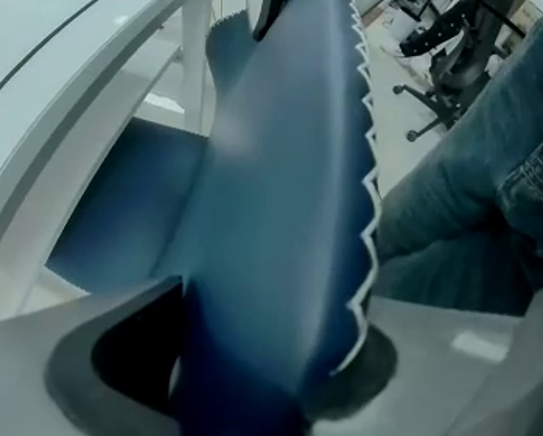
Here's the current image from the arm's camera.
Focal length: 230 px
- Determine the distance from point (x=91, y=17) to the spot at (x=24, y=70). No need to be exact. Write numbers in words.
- seven centimetres
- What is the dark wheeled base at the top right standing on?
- The pale floor
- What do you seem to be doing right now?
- Handling a blue, sheet-like material
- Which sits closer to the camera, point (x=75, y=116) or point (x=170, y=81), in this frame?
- point (x=75, y=116)
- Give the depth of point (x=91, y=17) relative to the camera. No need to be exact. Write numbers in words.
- ten centimetres
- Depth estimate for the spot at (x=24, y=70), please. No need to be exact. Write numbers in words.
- seven centimetres
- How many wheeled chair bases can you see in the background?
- There is one wheeled chair base.
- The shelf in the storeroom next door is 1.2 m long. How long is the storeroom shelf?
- 1.2 m
